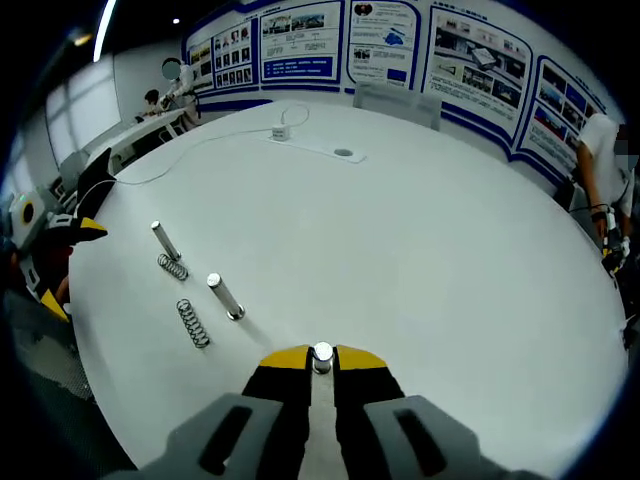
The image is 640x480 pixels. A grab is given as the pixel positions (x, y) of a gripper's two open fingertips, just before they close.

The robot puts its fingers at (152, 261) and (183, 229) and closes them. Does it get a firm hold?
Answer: Yes

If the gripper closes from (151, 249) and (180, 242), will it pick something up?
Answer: Yes

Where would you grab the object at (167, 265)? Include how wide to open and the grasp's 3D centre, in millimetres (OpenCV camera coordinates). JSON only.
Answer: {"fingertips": [[154, 250], [177, 244]], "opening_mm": 35, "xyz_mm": [-181, 0, 190]}

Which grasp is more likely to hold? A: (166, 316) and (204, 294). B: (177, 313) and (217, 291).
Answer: A

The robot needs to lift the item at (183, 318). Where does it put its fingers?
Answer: [[179, 298], [205, 349]]

